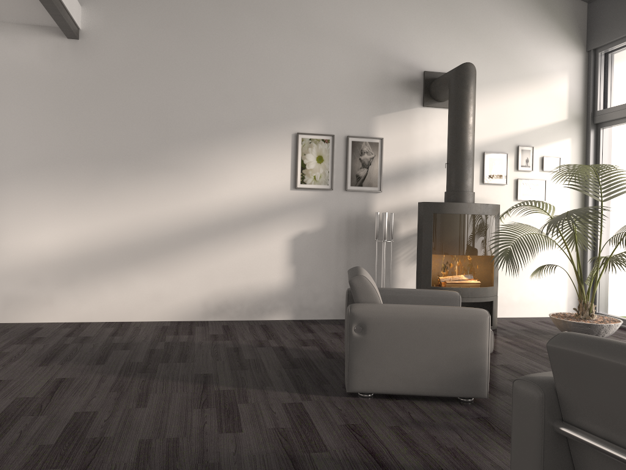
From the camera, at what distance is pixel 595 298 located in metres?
6.15

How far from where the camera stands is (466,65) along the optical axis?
527 cm

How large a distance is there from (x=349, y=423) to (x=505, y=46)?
4.85 metres

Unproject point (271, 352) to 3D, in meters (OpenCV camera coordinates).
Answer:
(-0.33, 1.07, 4.21)

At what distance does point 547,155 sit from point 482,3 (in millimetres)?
1849

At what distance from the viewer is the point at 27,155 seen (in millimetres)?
5063

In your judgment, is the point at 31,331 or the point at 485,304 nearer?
the point at 31,331

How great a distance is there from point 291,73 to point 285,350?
2.84 m

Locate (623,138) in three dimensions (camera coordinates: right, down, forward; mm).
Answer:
(3660, -889, 6391)

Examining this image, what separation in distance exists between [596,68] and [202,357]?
534cm

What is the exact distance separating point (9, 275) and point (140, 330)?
4.49 feet

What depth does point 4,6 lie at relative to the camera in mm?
4635

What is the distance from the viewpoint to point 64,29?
488cm

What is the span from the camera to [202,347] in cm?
431

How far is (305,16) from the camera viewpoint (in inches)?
221

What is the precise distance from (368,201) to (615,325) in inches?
101

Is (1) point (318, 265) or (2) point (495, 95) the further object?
(2) point (495, 95)

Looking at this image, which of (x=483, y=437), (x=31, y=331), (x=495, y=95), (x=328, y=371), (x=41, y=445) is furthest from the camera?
(x=495, y=95)

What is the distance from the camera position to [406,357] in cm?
315

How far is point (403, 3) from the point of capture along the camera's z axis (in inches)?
230

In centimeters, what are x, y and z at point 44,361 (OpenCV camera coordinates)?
(-186, 102, 376)

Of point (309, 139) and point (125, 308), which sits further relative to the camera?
point (309, 139)

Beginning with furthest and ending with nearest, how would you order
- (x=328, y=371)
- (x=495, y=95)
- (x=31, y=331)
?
(x=495, y=95) → (x=31, y=331) → (x=328, y=371)
